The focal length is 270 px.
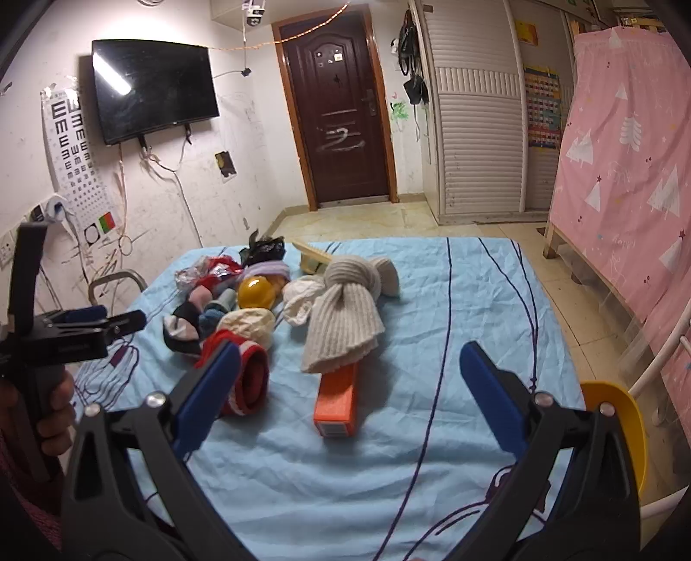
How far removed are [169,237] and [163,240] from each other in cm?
5.2

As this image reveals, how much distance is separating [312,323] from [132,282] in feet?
3.720

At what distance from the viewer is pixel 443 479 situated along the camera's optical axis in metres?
0.119

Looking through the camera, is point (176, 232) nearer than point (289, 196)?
Yes

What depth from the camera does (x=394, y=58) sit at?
5.769ft

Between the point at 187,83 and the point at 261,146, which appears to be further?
the point at 261,146

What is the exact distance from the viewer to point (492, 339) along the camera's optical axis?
0.671 ft

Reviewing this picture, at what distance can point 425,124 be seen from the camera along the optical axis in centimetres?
176.9

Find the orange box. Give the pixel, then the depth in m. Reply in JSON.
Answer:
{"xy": [339, 399], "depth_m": 0.158}

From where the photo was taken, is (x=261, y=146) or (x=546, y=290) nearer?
(x=546, y=290)

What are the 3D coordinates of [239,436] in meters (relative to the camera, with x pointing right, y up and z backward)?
(-0.083, -0.123, -0.159)

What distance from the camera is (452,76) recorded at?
4.462ft

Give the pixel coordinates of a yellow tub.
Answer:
(632, 426)

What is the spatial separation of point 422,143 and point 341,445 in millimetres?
2338

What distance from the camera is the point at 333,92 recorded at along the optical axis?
206.4 centimetres

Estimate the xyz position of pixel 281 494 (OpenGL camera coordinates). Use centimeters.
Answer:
(-4.3, -14.2, -12.1)

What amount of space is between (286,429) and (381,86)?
252.3 centimetres

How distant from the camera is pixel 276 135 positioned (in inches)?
89.51

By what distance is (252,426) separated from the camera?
166 mm
